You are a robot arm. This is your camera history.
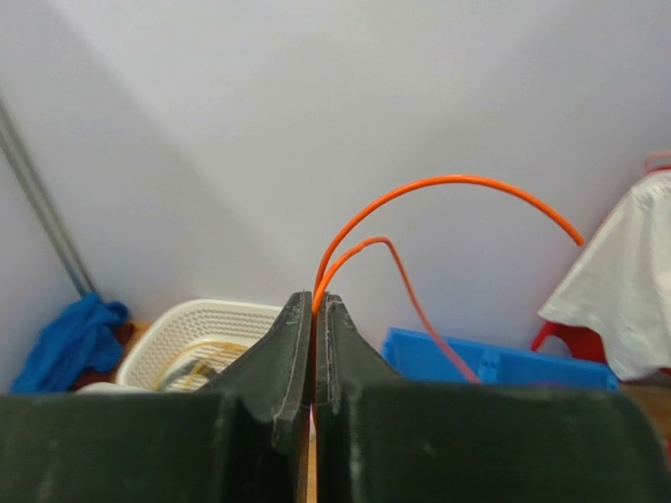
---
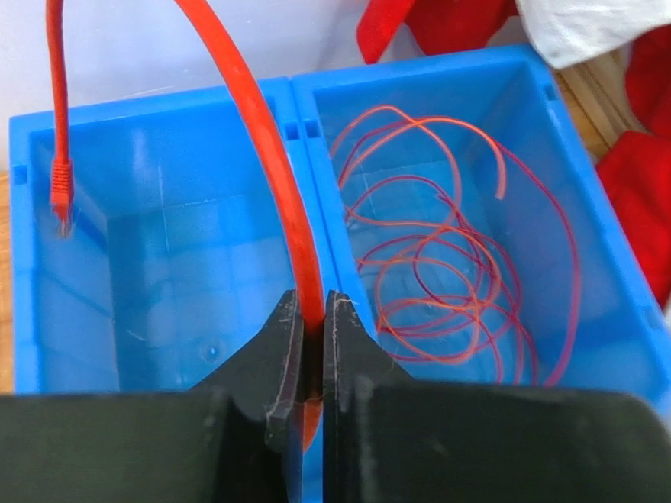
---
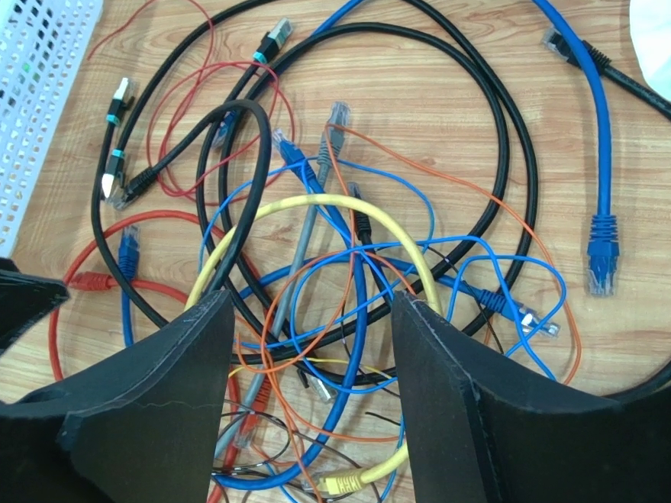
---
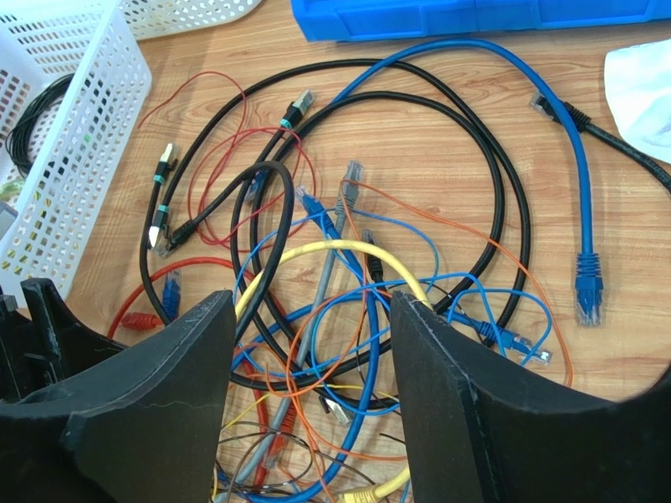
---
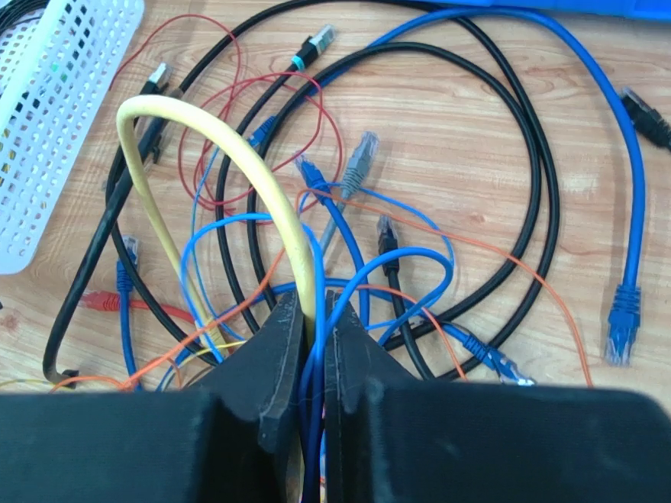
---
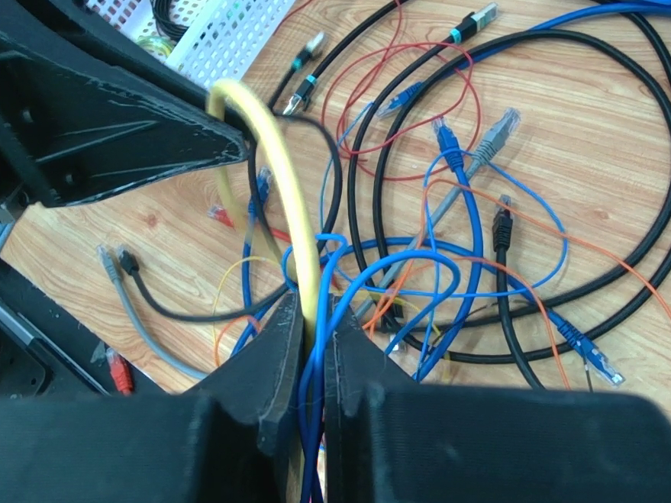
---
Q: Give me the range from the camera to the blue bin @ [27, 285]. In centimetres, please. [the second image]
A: roughly 22.1 centimeters
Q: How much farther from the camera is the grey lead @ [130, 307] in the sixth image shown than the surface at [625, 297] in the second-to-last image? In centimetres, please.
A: 15.6 centimeters
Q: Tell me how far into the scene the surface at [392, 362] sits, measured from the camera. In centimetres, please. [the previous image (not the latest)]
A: roughly 9.1 centimeters
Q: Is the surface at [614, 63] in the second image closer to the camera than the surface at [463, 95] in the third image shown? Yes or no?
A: no
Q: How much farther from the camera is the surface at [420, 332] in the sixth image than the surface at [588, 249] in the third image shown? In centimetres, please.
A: 6.2 centimeters
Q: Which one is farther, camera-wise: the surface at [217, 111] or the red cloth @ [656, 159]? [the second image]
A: the red cloth @ [656, 159]
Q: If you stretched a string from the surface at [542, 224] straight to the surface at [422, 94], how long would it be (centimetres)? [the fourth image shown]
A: roughly 15.0 centimeters
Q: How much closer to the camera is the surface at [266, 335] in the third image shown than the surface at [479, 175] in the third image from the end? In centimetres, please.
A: 5.7 centimeters
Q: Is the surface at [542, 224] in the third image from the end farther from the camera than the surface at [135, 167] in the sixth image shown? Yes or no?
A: yes
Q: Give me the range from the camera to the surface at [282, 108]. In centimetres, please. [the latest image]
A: roughly 45.0 centimeters
